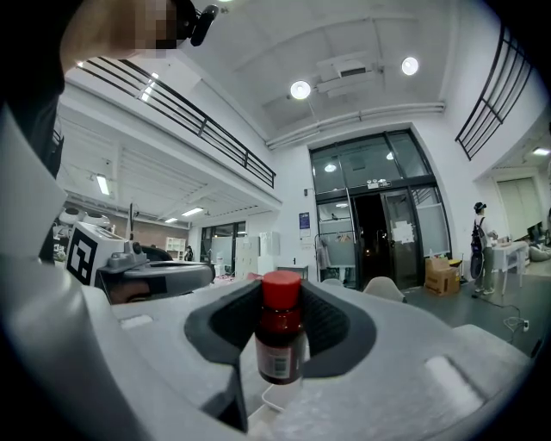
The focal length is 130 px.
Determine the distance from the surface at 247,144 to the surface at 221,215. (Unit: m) The distance separating the surface at 247,144 and the surface at 221,215 is roughly 3.26 meters.
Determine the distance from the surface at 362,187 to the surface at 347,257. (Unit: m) The distance separating the surface at 362,187 and the surface at 347,257 is roughly 2.03 meters.
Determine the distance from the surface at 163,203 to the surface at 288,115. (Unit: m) The distance separating the surface at 163,203 and the surface at 288,115 is roughly 5.76 meters.
